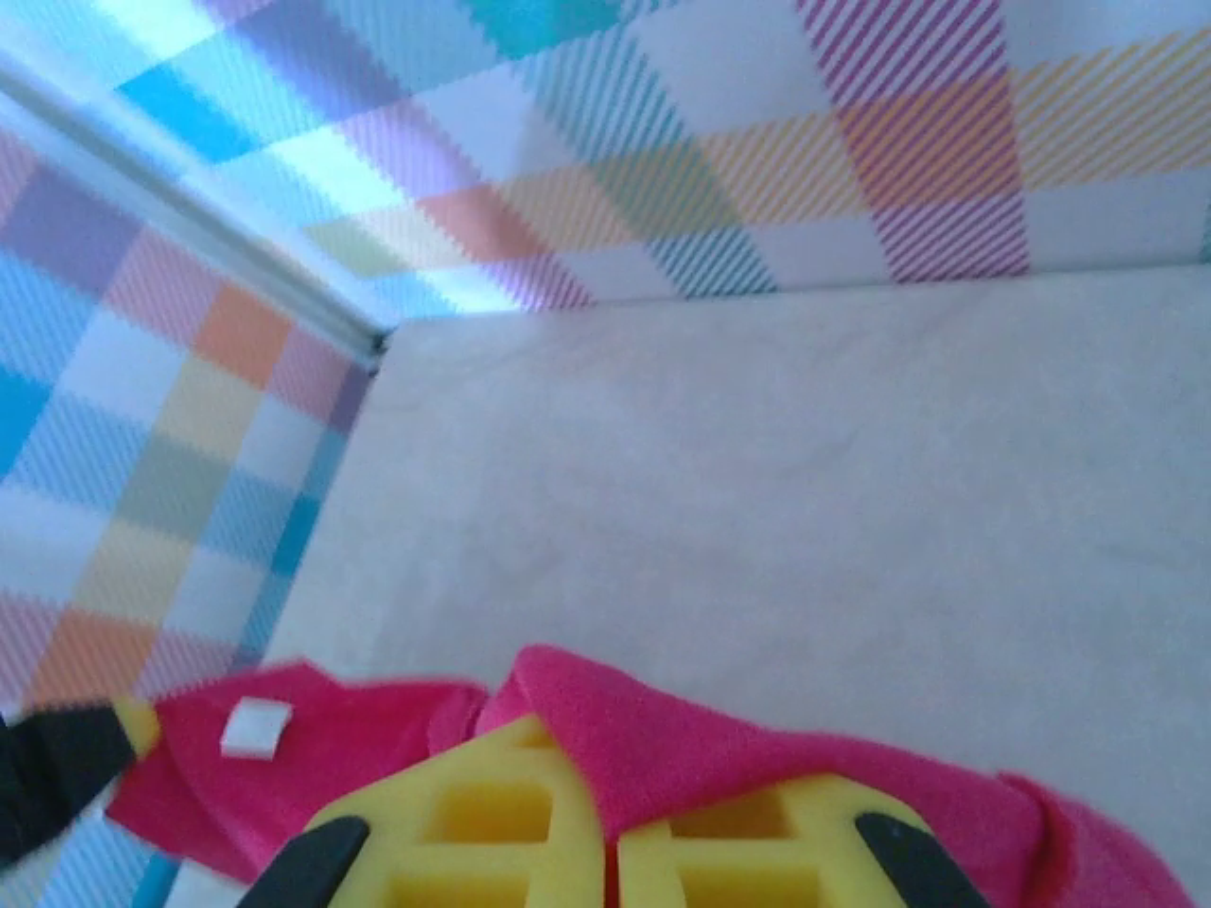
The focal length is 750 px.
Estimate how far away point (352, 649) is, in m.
0.68
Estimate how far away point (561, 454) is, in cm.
63.8
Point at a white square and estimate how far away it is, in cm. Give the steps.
Position in the image: (254, 729)
Edge pixels: (250, 757), (260, 699)
Span in the image = √((260 - 250)² + (757 - 699)²) = 59 px
Actual span ≈ 3.2 cm
Depth = focal length · actual span / span in the image = 750 · 3.2 / 59 = 40.7 cm
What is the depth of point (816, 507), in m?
0.50
